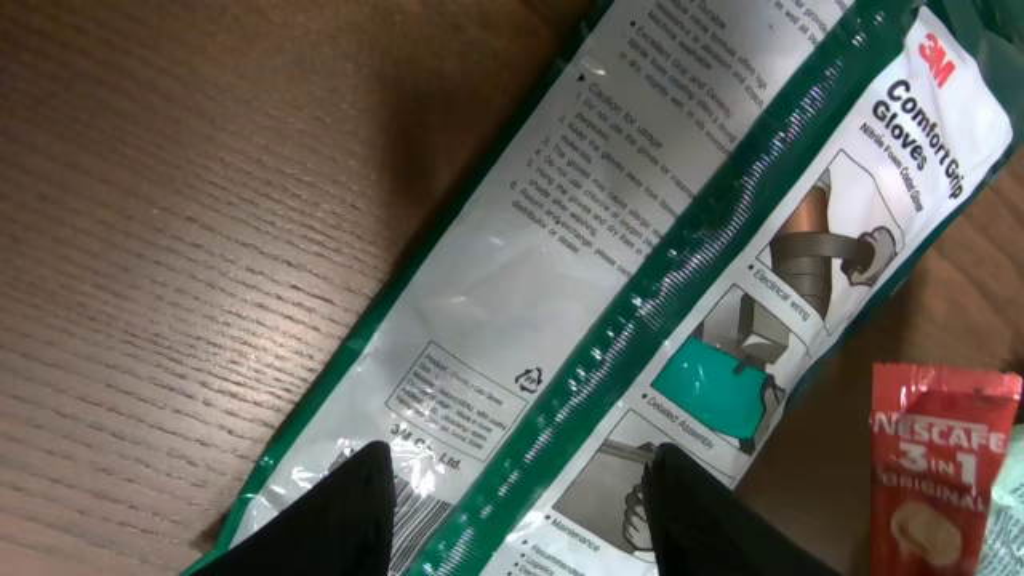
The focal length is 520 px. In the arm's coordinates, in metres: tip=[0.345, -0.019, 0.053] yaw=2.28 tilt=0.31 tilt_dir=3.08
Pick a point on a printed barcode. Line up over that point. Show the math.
Printed barcode: at (421, 511)
Spot straight below the gripper: (475, 365)
Offset right in the picture: about -0.017 m
Offset up in the picture: about -0.045 m
Picture right, in the arm's axes = (cos(yaw), sin(yaw)) = (cos(2.28), sin(2.28)) = (-0.651, 0.759)
Picture up, in the arm's axes = (-sin(yaw), cos(yaw)) = (-0.759, -0.651)
Move = offset right * picture right + offset up * picture up = -0.017 * (-0.651, 0.759) + (-0.045) * (-0.759, -0.651) = (0.045, 0.016) m
Goal = tip + move = (0.345, -0.019) + (0.045, 0.016) = (0.390, -0.003) m
Distance to move = sqrt(0.045^2 + 0.016^2) = 0.048 m
Already lined up (within 0.02 m)? 0.048 >= 0.02, so no
